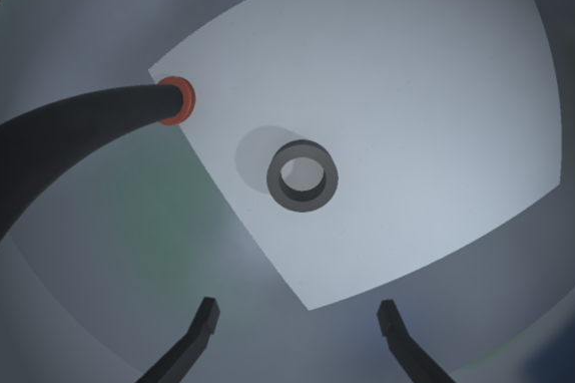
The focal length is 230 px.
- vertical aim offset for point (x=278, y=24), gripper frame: up: 23 cm
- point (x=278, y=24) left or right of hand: left
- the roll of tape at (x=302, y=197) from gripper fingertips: 30 cm
